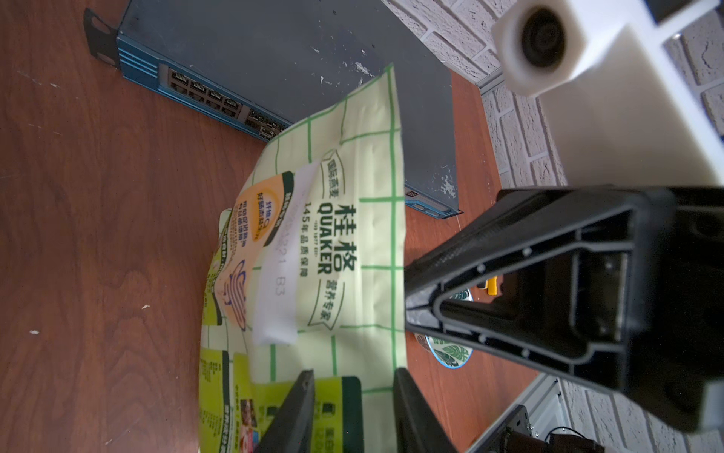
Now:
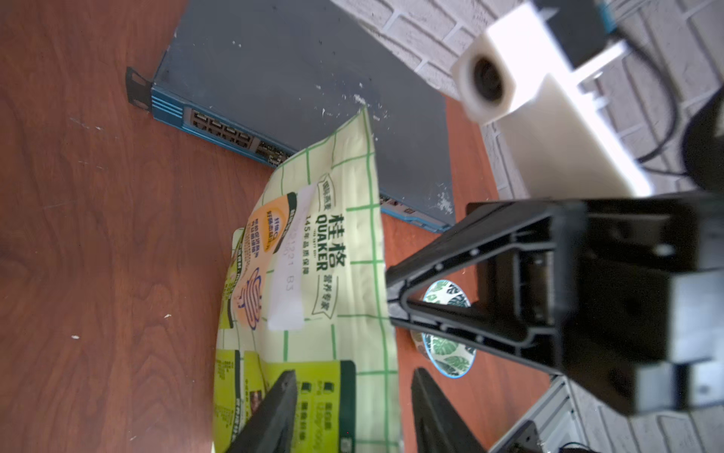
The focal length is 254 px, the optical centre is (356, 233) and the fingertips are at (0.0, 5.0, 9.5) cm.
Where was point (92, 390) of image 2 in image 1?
[58, 390]
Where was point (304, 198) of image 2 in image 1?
[304, 180]
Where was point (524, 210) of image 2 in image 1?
[595, 201]
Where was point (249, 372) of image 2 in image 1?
[239, 377]
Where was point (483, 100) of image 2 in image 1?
[530, 67]
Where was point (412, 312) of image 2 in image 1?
[445, 320]
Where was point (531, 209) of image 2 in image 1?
[604, 200]
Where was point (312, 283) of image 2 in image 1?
[311, 288]
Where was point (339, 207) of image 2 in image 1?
[349, 195]
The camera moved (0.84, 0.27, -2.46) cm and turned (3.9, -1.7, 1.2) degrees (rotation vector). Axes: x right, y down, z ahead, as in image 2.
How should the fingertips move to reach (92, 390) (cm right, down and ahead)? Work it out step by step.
In image 1: (58, 390)
Lens distortion: small
Corrected for the turn = (58, 390) rotated by (-3.9, 1.7, -1.2) degrees = (66, 415)
Parallax in x = 66 - 92 = -26 px
Pixels from centre = 66 - 356 = -290 px
Depth = (focal length * move right - pixels from centre * move ahead) / parallax = (254 * 0.84 - (-290) * (-2.46)) / (-26) = (213.36 - 713.4) / (-26) = -500.04 / (-26) = 19.2 cm
Right of the camera ≈ -20.0 cm
Down from the camera ≈ 11.1 cm
Offset = (right, down, depth) - fingertips = (-20.0, 11.1, 19.2) - (0.0, 5.0, 9.5) = (-20.0, 6.1, 9.7) cm
Between the fingers? no
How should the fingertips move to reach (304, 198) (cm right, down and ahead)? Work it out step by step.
In image 1: (304, 180)
Lens distortion: small
Corrected for the turn = (304, 180) rotated by (-3.9, 1.7, -1.2) degrees = (311, 199)
Parallax in x = 311 - 304 = 7 px, too small to triangulate
Estimated depth ≈ 13.7 cm
Right of the camera ≈ -2.8 cm
Down from the camera ≈ -1.7 cm
Offset = (right, down, depth) - fingertips = (-2.8, -1.7, 13.7) - (0.0, 5.0, 9.5) = (-2.8, -6.7, 4.2) cm
Between the fingers? no
